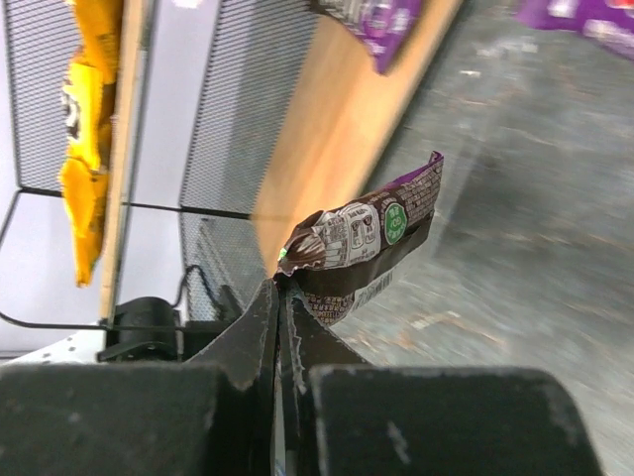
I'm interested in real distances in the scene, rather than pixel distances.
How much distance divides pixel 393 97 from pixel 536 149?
0.316 ft

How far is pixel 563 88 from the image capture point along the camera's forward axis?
7.29 inches

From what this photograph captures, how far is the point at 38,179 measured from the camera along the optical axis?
1.263ft

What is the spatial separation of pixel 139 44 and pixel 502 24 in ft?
0.574

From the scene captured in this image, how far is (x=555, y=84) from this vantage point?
0.188 meters

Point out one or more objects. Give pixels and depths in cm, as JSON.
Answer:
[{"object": "dark candy bag", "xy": [362, 238], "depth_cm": 16.3}]

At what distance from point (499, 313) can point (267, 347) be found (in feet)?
0.495

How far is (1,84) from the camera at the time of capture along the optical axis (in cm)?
56.8

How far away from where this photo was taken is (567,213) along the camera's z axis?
0.589ft

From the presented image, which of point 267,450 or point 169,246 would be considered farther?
point 169,246

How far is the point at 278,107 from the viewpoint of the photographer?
1.562 ft

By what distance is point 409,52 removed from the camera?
0.250 metres

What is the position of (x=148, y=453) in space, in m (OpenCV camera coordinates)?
(-0.012, 0.015, 0.029)

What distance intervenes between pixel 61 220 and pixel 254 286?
396 millimetres

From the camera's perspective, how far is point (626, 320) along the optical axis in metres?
0.158

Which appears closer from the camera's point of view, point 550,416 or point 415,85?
point 550,416

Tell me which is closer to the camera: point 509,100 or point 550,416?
point 550,416

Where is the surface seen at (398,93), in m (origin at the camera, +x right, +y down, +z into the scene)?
(0.048, -0.086, 0.259)
